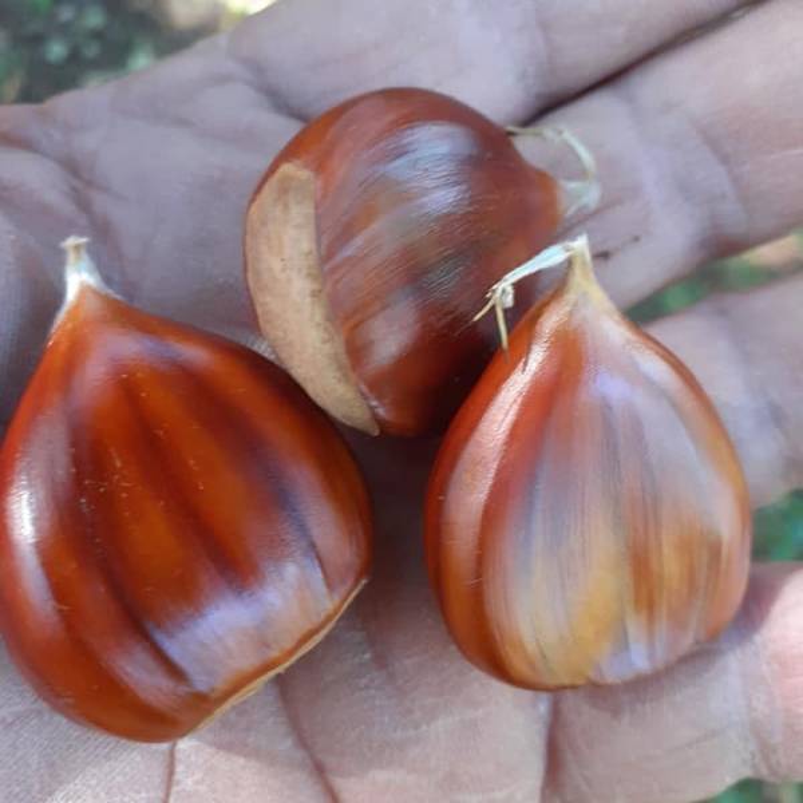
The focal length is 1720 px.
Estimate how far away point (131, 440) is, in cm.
14.2
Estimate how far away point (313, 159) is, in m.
0.149
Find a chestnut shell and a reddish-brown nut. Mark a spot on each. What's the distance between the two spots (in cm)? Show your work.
Chestnut shell: at (395, 252), depth ≈ 14.9 cm
Reddish-brown nut: at (586, 502), depth ≈ 14.2 cm
Offset across the image ≈ 2.6 cm
Depth offset = 14.9 - 14.2 = 0.7 cm
Distance = sqrt(offset across the image^2 + depth offset^2) = sqrt(2.6^2 + 0.7^2) = 2.7 cm
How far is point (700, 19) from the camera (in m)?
0.187
